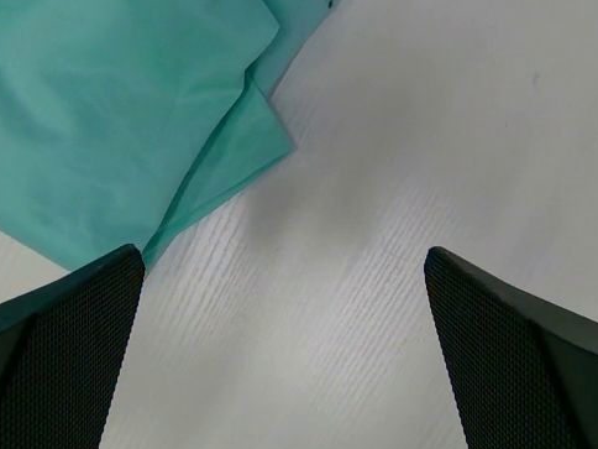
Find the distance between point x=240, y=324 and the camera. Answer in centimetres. I'd say 28.5 cm.
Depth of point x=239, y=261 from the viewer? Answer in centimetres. Its depth is about 27.9 cm.
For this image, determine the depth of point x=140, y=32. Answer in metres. Depth: 0.222 m.
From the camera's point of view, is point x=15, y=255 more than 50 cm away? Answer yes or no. no
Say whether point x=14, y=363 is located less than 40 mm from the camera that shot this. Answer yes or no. no
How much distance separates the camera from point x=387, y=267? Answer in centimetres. Around 27.5 cm.
